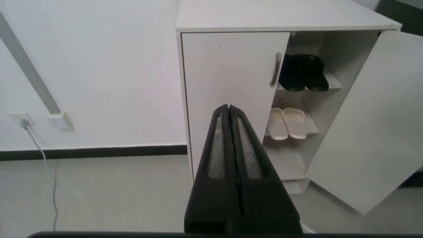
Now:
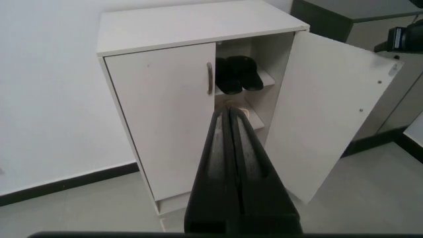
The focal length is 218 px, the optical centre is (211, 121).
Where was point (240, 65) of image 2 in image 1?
[306, 64]
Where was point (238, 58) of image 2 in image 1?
[305, 56]
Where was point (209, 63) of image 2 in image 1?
[278, 54]
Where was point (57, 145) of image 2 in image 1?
[118, 115]
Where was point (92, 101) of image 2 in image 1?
[155, 79]
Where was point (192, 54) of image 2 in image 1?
[263, 41]
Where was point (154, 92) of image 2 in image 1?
[219, 74]
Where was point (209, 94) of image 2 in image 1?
[272, 85]
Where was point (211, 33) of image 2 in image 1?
[287, 22]
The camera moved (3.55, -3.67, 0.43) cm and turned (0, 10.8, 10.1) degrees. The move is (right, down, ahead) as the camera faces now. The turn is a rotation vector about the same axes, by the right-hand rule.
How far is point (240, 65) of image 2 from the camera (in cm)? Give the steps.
Match in image 1: (306, 64)
Lens distortion: small
With the camera's turn undone = (306, 64) rotated by (0, -10.8, -10.1) degrees = (250, 56)
Disparity in x = 250 - 240 = 10 px
Pixels from centre = 250 - 211 = 39 px
Depth = (focal length × move right - pixels from centre × move ahead) / disparity = (218 × 3.55 - 39 × 0.43) / 10 = (773.9 - 16.77) / 10 = 757.13 / 10 = 75.7 cm
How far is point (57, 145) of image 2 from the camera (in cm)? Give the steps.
Match in image 1: (118, 115)
Lens distortion: small
With the camera's turn undone = (118, 115) rotated by (0, -10.8, -10.1) degrees = (65, 136)
Disparity in y = 136 - 145 = -9 px, too small to triangulate
Depth ≈ 86.9 cm
